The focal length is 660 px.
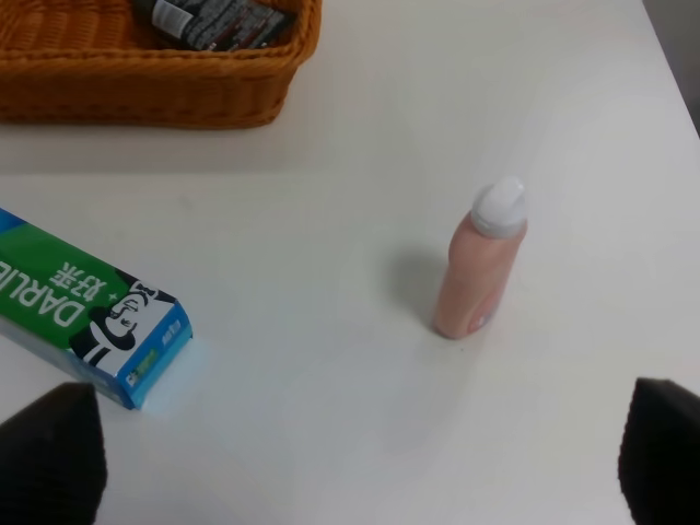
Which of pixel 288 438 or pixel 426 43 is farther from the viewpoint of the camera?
pixel 426 43

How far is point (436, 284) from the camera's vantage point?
0.442m

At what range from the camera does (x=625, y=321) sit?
0.427m

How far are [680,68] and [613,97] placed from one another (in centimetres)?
30.0

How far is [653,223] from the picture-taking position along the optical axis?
0.471 m

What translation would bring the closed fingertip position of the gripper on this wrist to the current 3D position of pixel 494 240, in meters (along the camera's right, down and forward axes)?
(0.072, -0.045, 0.227)

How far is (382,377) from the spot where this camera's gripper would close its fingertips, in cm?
28.7

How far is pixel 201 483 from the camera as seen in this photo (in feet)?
1.210

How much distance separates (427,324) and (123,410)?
193 millimetres

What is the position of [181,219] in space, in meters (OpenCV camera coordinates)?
(-0.120, -0.034, 0.470)

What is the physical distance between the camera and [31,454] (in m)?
0.094

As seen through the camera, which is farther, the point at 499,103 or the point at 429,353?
the point at 499,103

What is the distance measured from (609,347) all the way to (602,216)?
4.17 inches

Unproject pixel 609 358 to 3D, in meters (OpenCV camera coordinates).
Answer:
(0.162, 0.057, 0.412)

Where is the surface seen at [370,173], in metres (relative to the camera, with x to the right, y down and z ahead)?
(0.016, -0.071, 0.496)

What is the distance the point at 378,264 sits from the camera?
1.479 ft

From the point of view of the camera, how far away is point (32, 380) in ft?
1.317

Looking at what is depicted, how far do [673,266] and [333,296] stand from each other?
0.232m

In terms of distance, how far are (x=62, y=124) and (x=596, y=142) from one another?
41.6cm

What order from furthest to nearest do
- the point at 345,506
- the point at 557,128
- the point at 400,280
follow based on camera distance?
the point at 557,128, the point at 400,280, the point at 345,506

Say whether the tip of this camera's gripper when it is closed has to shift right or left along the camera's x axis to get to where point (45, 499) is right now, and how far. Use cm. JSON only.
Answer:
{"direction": "left", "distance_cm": 5.0}

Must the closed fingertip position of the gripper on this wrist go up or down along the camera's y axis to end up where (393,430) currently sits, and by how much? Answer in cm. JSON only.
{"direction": "down", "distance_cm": 6.5}

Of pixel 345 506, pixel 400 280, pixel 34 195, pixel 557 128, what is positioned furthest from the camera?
pixel 557 128

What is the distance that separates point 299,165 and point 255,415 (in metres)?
0.198

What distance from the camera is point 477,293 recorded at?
1.230 feet

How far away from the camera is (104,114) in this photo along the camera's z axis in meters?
0.497
